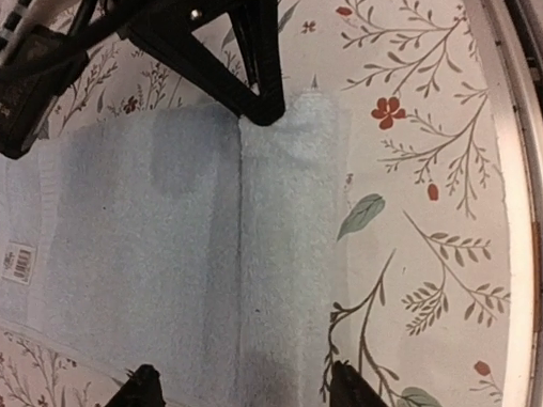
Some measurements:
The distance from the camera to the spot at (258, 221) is 7.1 in.
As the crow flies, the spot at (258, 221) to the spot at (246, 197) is 0.6 in.
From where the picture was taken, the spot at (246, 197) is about 7.3 in away.
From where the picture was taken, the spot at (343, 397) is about 3.3 in away.
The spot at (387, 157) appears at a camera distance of 7.0 in.
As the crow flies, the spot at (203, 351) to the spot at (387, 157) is 5.6 in.
